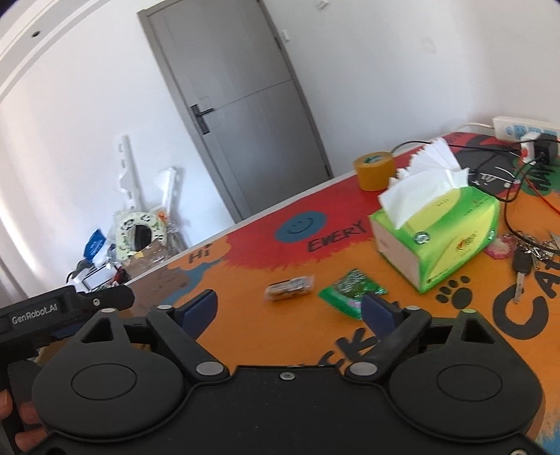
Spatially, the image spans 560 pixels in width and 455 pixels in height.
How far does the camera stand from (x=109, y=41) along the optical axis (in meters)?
1.184

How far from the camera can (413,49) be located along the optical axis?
59.1cm

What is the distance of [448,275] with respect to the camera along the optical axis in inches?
9.64

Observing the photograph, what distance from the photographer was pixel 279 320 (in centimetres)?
29.5

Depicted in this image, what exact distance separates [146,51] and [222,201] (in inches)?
51.48

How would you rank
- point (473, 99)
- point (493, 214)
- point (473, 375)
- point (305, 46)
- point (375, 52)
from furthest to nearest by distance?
point (305, 46) > point (375, 52) > point (473, 99) > point (493, 214) > point (473, 375)

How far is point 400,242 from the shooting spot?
242 mm

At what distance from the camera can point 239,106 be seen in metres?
1.680

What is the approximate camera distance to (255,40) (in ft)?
4.894

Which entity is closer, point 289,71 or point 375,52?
point 375,52

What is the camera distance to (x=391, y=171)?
1.464 feet

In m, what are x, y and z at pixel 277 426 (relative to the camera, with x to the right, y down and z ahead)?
(-0.002, 0.037, 0.040)

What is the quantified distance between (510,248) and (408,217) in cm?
14.4

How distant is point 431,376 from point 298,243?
1.203 feet

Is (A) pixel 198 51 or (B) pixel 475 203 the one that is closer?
(B) pixel 475 203

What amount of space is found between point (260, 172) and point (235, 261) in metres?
1.556

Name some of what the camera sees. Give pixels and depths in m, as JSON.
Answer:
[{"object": "snack bar", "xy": [289, 288], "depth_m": 0.310}, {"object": "green snack packet", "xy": [352, 289], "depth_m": 0.250}, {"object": "tissue box", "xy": [441, 238], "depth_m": 0.215}]

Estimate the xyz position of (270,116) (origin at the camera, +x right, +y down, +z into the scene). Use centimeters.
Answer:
(-12.2, -82.7, 176.0)
